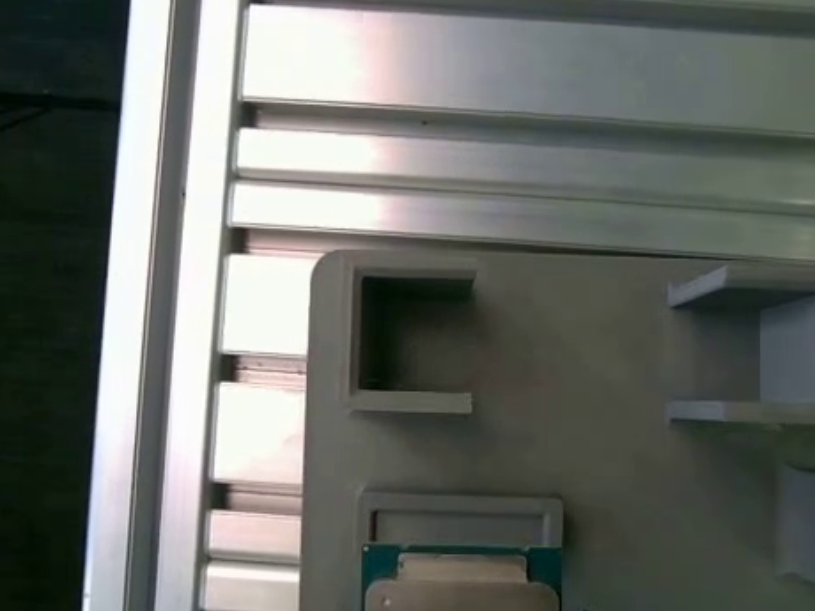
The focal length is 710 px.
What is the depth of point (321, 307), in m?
0.21
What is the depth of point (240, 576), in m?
0.22
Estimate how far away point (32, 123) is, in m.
1.07
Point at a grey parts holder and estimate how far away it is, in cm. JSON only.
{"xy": [771, 355], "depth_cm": 20.0}
